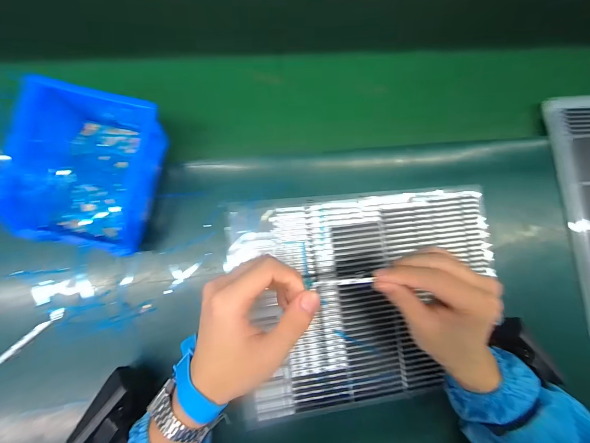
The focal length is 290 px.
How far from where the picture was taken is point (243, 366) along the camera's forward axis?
22.8 cm

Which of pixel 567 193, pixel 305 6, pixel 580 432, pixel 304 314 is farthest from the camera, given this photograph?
pixel 305 6

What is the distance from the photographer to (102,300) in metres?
0.306

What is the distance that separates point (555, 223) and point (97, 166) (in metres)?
0.540

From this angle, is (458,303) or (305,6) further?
(305,6)

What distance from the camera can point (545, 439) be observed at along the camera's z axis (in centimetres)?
27.9

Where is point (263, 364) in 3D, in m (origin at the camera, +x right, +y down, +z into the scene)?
(-0.024, 0.110, 0.227)

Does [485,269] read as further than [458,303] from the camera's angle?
Yes

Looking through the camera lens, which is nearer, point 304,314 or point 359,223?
point 304,314

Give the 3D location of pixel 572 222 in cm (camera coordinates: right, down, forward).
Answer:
(35.6, 0.1, 37.6)

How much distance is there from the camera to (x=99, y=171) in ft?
0.997

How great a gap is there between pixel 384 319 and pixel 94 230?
32.1 centimetres

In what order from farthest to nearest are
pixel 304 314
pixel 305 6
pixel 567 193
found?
1. pixel 305 6
2. pixel 567 193
3. pixel 304 314

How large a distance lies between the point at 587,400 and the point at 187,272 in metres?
0.555

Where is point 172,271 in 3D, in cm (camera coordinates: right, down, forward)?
(-13.2, 5.4, 31.8)

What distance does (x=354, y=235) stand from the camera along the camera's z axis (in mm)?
344

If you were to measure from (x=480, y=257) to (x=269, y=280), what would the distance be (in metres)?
0.280

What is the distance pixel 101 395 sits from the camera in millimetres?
266

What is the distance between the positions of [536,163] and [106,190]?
1.675 feet

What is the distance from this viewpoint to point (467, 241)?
1.168 feet

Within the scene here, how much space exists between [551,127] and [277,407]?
1.583 ft

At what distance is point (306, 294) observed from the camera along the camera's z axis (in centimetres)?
22.0

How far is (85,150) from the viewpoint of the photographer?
0.299 metres
